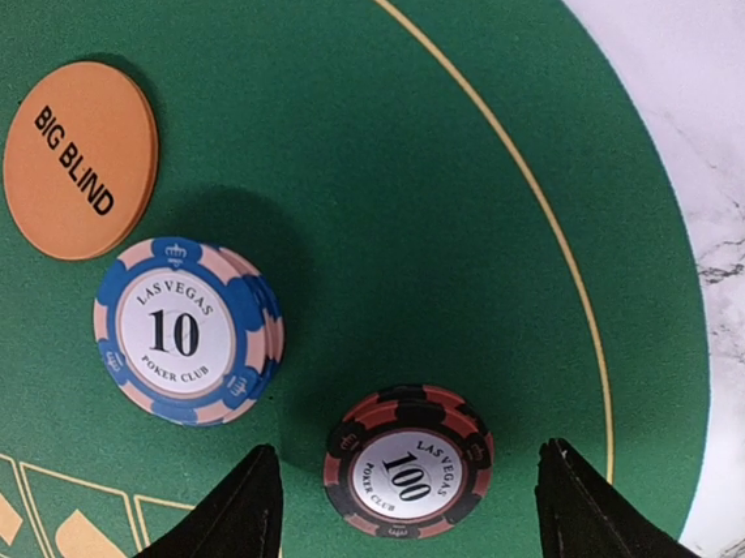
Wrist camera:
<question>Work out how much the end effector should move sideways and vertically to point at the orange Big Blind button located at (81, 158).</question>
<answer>0.079 meters left, 0.067 meters up.</answer>
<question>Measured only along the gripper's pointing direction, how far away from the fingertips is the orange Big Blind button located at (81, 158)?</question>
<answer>~0.026 meters.</answer>
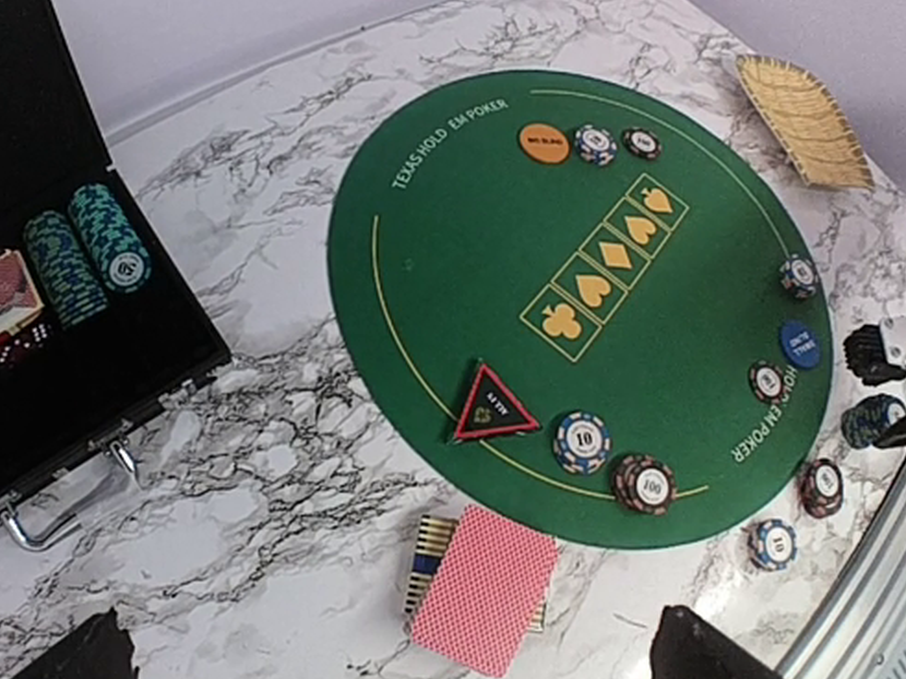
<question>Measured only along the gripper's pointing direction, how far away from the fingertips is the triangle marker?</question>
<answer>~0.307 meters.</answer>
